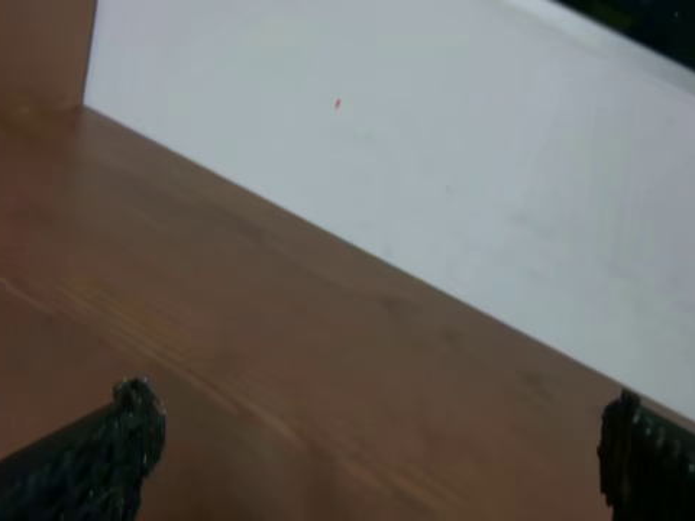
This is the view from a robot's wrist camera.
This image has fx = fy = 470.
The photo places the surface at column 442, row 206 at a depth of 61 cm.
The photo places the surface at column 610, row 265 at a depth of 58 cm.
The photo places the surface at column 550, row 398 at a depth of 53 cm.
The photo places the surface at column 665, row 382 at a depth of 62 cm.
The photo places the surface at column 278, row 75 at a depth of 61 cm.
